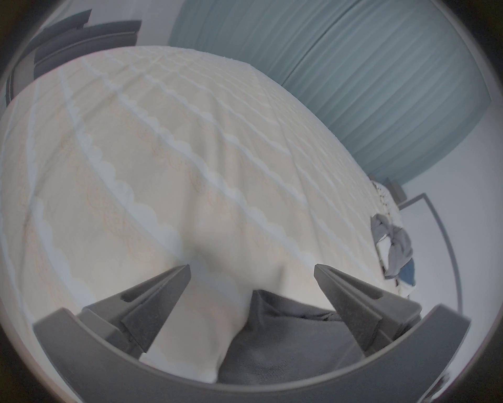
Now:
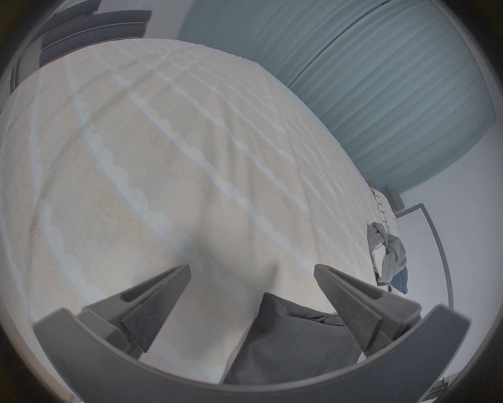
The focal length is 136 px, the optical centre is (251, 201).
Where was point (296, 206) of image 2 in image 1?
[292, 197]
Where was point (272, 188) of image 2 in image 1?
[265, 179]
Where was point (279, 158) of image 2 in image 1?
[272, 149]
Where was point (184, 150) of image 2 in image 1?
[172, 144]
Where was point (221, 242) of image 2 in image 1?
[209, 234]
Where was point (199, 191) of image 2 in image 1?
[186, 182]
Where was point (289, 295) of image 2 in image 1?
[289, 291]
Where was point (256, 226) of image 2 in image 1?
[248, 217]
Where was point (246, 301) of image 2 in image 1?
[239, 297]
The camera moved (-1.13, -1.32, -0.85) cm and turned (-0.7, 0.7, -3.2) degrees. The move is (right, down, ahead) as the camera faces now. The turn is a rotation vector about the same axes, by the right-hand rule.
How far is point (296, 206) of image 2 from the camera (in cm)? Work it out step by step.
Match in image 1: (292, 197)
Lens distortion: small
Without the rotation = (292, 197) rotated by (0.7, -0.7, 3.2) degrees = (290, 198)
Parallax in y = 198 − 206 = -8 px, too small to triangulate
Depth by eye ≈ 20.3 cm
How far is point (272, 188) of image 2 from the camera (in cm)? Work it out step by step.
Match in image 1: (265, 179)
Lens distortion: small
Without the rotation = (265, 179) rotated by (0.7, -0.7, 3.2) degrees = (265, 178)
Parallax in y = 178 − 188 = -10 px
Pixels from centre = 178 − 201 = -23 px
Depth = (focal length × move down − pixels from centre × move ahead) / parallax = (136 × (-1.32) − (-23) × (-0.85)) / (-10) = (-179.52 − 19.55) / (-10) = -199.07 / (-10) = 19.9 cm
